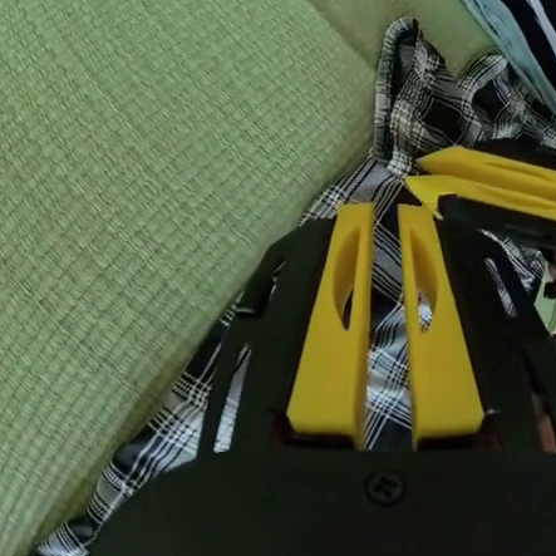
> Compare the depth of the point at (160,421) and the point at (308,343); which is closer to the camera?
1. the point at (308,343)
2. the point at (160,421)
1
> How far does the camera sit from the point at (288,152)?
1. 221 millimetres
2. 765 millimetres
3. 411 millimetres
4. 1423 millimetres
1
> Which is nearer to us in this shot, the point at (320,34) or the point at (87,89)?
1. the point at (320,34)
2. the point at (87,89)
2
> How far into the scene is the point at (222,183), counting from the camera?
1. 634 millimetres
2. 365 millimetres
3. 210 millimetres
3
